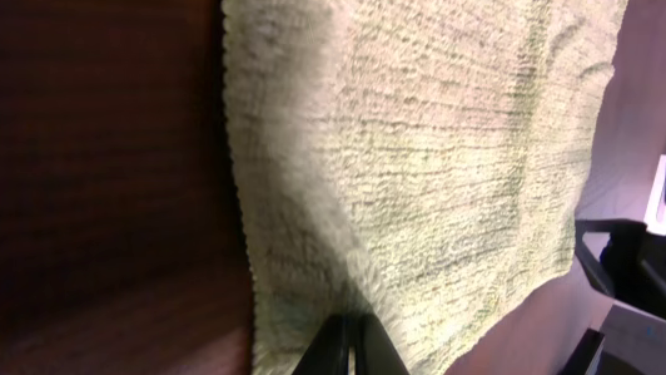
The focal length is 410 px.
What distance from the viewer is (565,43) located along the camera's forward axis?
192mm

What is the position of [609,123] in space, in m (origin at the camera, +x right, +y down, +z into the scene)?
(0.229, -0.053, 0.325)

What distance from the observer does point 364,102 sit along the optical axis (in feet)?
0.344

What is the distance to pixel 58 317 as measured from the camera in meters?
0.066

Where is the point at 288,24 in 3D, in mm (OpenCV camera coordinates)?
(-9, -32, 81)

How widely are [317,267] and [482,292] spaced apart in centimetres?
11.0

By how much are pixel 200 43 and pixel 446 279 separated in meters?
0.121

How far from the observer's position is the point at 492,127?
15.8cm

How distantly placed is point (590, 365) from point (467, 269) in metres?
0.436

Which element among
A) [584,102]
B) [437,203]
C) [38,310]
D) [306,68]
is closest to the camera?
[38,310]

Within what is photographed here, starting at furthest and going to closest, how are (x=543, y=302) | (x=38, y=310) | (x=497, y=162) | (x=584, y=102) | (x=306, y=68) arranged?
(x=543, y=302), (x=584, y=102), (x=497, y=162), (x=306, y=68), (x=38, y=310)

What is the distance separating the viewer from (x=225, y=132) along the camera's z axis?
0.263ft

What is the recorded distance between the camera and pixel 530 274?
23.3 centimetres

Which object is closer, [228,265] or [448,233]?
[228,265]

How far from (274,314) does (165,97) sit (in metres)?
0.055

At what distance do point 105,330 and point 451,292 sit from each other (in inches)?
4.80

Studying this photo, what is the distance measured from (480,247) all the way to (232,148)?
0.123 metres

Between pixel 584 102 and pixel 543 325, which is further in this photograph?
pixel 543 325

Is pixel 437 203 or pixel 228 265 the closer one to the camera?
pixel 228 265

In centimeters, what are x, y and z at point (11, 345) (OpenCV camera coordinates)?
(-4.8, 2.4, 6.3)

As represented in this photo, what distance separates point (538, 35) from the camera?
0.542 feet

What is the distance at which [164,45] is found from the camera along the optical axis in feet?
0.224

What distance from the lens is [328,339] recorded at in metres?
0.078
